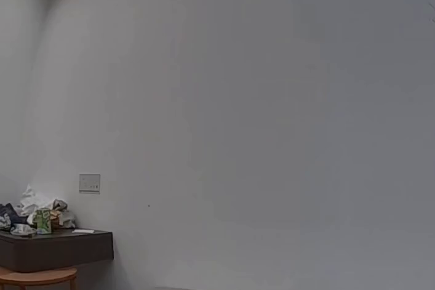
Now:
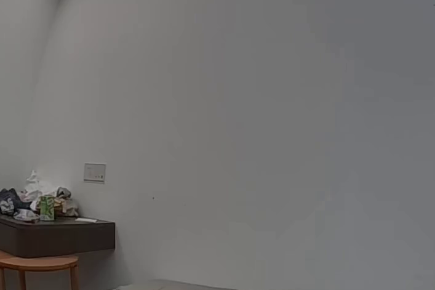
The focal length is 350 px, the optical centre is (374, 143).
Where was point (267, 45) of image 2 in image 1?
[257, 46]
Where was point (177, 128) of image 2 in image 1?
[170, 134]
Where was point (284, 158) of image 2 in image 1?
[278, 159]
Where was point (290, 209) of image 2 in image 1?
[286, 210]
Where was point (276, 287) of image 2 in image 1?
[276, 289]
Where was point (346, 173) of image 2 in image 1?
[340, 171]
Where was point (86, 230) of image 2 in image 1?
[83, 241]
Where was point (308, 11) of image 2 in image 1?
[296, 10]
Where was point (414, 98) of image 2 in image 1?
[406, 93]
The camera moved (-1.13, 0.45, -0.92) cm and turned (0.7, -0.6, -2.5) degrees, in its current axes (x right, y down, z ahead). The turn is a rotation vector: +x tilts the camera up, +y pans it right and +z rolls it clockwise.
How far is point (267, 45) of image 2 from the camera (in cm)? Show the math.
In image 1: (257, 46)
Lens distortion: too large to triangulate
Depth by eye ≈ 155.8 cm
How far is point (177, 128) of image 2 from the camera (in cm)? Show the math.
In image 1: (170, 134)
Lens distortion: too large to triangulate
Depth by eye ≈ 150.5 cm
